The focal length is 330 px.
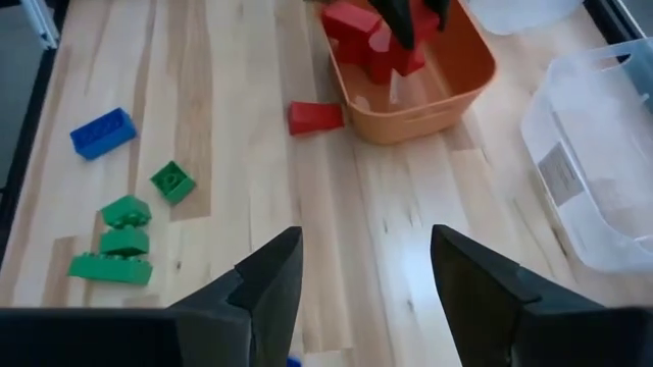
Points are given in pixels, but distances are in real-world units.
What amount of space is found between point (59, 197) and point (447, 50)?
1.570 ft

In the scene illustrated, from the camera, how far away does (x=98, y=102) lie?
431 millimetres

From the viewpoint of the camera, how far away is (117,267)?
12.16 inches

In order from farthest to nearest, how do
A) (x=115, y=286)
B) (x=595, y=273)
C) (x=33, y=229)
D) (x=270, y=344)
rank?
1. (x=33, y=229)
2. (x=115, y=286)
3. (x=595, y=273)
4. (x=270, y=344)

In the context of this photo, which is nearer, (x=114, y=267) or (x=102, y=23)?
(x=114, y=267)

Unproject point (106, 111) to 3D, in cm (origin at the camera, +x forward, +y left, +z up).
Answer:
(42.4, 29.0, 9.5)

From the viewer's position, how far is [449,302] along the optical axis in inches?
3.52

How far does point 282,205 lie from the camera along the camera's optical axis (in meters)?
0.353

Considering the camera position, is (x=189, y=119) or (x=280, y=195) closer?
(x=280, y=195)

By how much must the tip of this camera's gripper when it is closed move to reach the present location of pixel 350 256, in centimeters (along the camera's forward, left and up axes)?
(21.7, -0.9, -5.2)

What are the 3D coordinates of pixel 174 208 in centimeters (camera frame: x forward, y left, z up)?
(36.2, 17.1, -2.6)

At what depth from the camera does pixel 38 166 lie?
398 millimetres

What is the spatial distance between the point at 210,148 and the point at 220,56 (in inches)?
5.60

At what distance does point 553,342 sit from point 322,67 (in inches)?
16.21

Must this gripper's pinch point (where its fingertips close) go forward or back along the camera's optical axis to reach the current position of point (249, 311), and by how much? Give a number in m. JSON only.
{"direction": "back", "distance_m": 0.048}

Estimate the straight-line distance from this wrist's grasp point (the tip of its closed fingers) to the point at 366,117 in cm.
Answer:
21.2

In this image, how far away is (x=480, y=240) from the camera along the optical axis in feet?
1.054

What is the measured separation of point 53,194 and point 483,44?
498 mm

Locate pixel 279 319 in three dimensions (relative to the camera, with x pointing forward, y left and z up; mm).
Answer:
(81, 13, -33)

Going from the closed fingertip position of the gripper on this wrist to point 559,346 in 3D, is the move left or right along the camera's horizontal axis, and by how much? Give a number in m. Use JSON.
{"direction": "right", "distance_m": 0.025}

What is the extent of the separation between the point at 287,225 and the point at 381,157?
0.126 meters

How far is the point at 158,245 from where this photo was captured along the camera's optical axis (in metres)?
0.347

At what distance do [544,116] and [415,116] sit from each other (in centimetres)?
13.5

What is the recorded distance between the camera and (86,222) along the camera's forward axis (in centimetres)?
36.4

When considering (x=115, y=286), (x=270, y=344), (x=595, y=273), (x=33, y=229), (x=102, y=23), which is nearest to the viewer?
(x=270, y=344)

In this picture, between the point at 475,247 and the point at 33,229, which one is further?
the point at 33,229

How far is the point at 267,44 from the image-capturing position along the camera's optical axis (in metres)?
0.447
